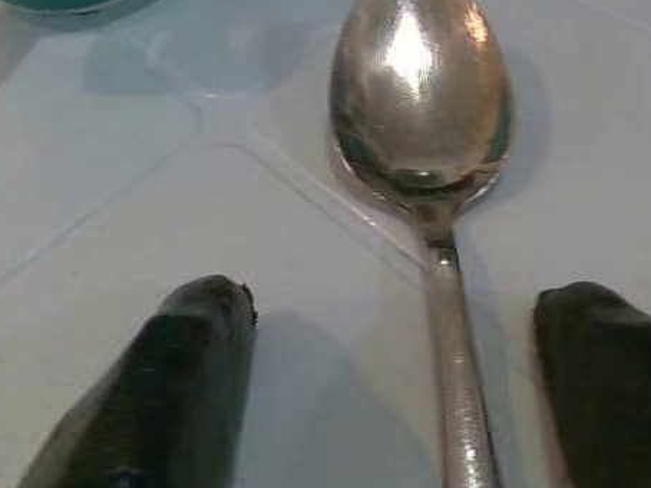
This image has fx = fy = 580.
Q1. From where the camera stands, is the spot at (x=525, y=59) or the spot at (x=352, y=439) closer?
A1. The spot at (x=352, y=439)

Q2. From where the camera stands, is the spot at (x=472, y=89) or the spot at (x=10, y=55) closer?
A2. The spot at (x=472, y=89)

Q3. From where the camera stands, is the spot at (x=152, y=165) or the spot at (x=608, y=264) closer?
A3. The spot at (x=608, y=264)

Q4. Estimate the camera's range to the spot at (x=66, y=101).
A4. Roughly 15.7 cm

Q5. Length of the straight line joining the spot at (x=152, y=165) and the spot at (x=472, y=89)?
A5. Roughly 7.5 cm

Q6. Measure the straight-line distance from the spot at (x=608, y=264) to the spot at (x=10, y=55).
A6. Roughly 16.9 cm

